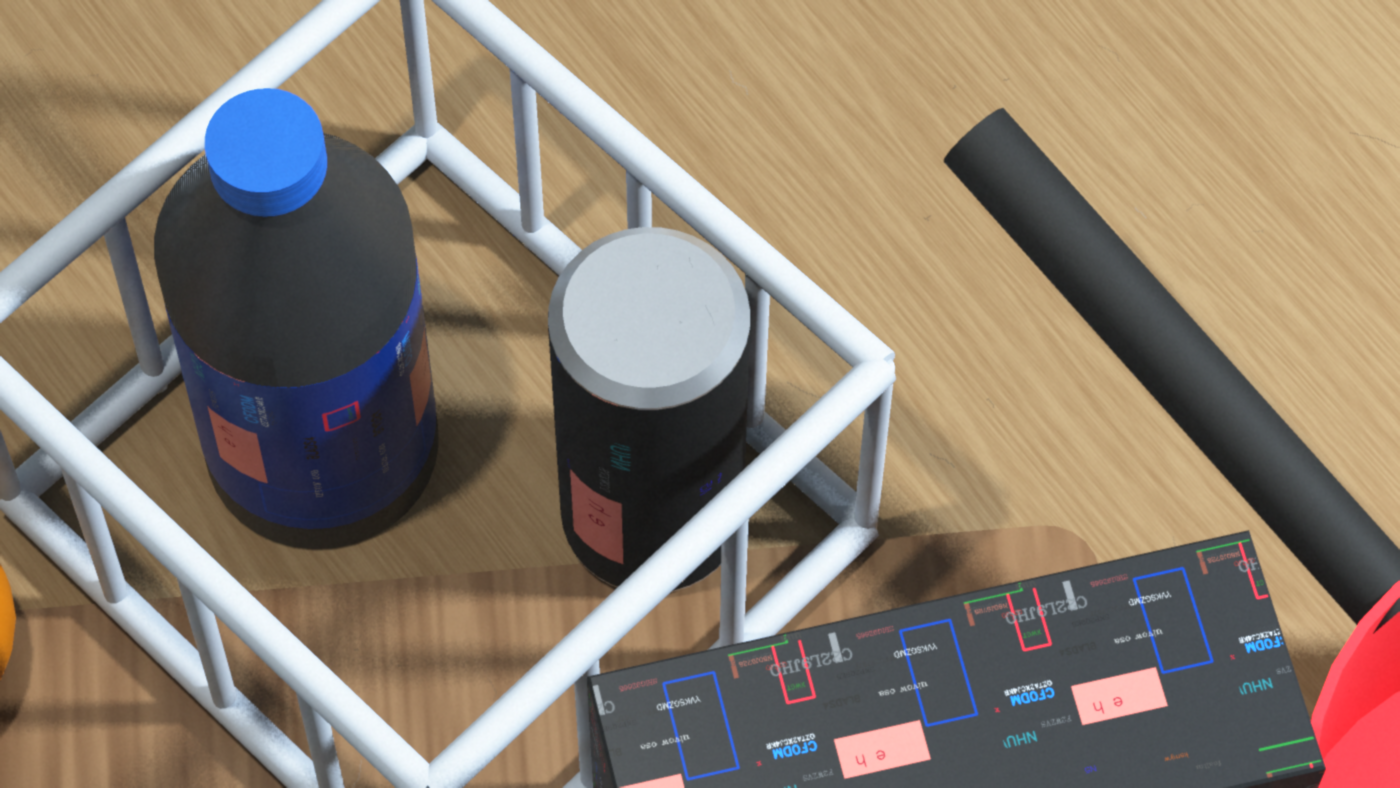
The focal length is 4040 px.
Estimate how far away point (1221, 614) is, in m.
0.93
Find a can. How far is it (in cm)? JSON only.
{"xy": [646, 393], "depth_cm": 104.6}
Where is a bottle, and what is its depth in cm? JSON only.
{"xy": [299, 325], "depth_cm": 105.1}
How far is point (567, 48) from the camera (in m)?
1.24
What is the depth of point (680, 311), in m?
1.05
